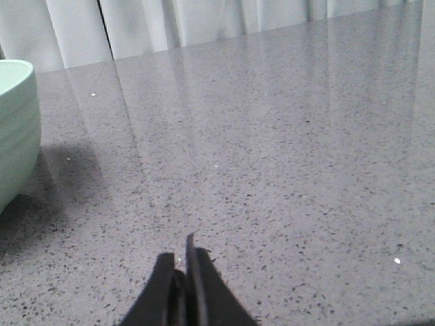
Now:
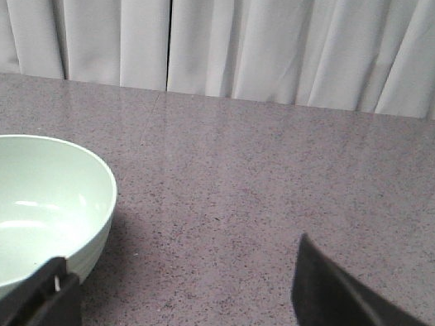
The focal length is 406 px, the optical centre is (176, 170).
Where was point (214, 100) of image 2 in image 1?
[163, 54]
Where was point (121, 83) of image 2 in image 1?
[66, 66]
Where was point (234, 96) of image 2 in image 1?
[183, 44]
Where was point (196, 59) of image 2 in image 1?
[133, 17]
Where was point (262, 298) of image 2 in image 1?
[242, 162]
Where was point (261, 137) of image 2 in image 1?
[217, 63]
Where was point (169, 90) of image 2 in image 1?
[116, 57]
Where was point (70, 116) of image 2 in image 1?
hidden
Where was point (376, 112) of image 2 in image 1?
[329, 16]
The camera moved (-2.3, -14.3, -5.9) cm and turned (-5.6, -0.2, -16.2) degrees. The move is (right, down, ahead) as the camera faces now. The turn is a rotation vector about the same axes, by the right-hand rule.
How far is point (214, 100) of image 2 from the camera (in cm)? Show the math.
In image 1: (163, 54)
Lens distortion: small
Corrected for the turn = (163, 54) rotated by (5.6, 0.2, 16.2) degrees = (204, 11)
Parallax in y = 11 − 100 = -89 px
Pixels from centre = 11 − 170 = -159 px
Depth = (focal length × move down − pixels from centre × move ahead) ÷ parallax = (406 × (-14.3) − (-159) × (-5.9)) ÷ (-89) = (-5805.8 − 938.1) ÷ (-89) = -6743.9 ÷ (-89) = 75.8 cm
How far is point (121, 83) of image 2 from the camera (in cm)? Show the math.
In image 1: (66, 66)
Lens distortion: small
Corrected for the turn = (66, 66) rotated by (5.6, 0.2, 16.2) degrees = (104, -5)
Parallax in y = -5 − 83 = -88 px
Pixels from centre = -5 − 170 = -175 px
Depth = (focal length × move down − pixels from centre × move ahead) ÷ parallax = (406 × (-14.3) − (-175) × (-5.9)) ÷ (-88) = (-5805.8 − 1032.5) ÷ (-88) = -6838.3 ÷ (-88) = 77.7 cm
